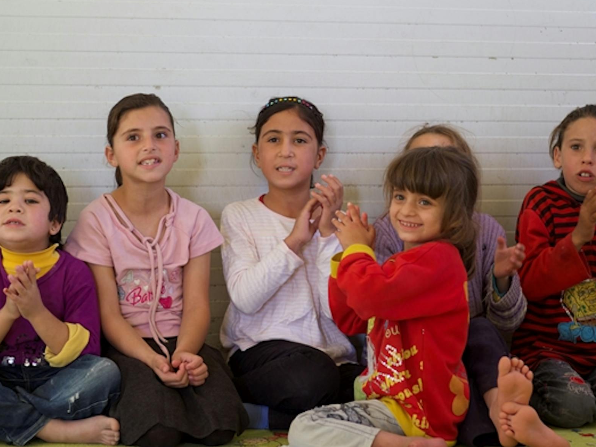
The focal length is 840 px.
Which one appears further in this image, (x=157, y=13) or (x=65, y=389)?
(x=157, y=13)

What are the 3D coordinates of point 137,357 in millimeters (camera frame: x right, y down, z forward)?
(-378, 316, 1977)

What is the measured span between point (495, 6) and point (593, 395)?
1.17 meters

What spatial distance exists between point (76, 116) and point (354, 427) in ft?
3.99

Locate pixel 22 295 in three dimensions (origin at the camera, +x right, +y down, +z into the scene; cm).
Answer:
(-59, 16, 180)

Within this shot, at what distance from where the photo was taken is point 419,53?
2482mm

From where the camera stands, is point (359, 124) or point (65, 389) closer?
point (65, 389)

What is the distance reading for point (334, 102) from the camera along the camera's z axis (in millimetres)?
2448

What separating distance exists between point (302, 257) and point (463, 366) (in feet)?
1.88

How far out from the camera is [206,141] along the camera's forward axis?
241cm

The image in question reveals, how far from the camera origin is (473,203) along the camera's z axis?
1846mm

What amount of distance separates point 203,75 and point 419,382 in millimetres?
1113

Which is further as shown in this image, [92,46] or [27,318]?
[92,46]

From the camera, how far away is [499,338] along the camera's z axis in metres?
2.00

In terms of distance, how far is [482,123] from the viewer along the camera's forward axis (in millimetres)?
2525

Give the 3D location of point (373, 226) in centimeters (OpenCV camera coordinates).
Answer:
(17, 1, 193)

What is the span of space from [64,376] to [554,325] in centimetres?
124

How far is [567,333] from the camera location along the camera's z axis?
2168 mm

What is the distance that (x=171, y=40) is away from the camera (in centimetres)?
237

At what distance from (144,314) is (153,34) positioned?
805 mm

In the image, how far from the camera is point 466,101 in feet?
8.24
